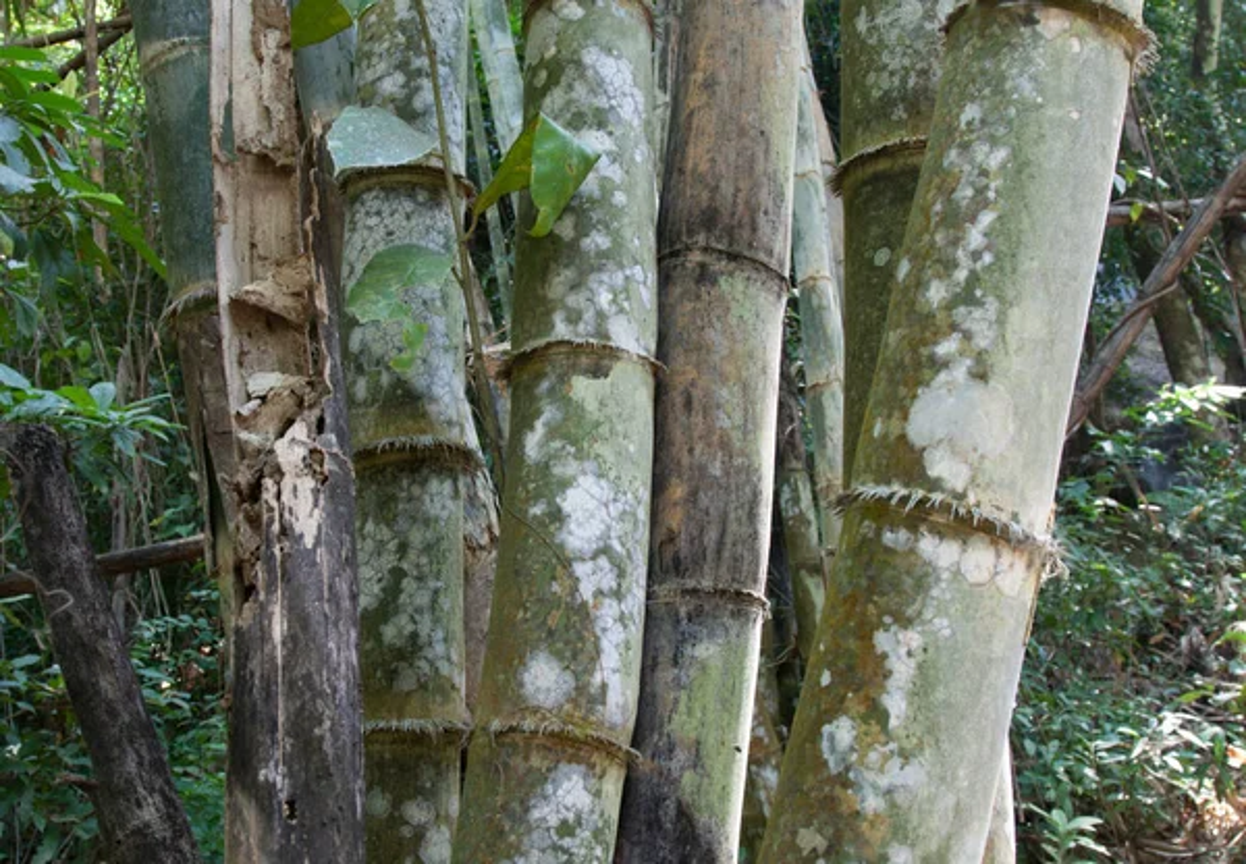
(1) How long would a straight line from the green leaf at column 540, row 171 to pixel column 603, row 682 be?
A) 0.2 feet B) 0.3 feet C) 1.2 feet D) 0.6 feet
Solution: C) 1.2 feet
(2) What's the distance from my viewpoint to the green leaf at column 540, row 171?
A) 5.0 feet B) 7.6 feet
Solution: A) 5.0 feet
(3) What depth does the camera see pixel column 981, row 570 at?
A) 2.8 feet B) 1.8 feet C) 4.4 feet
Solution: C) 4.4 feet
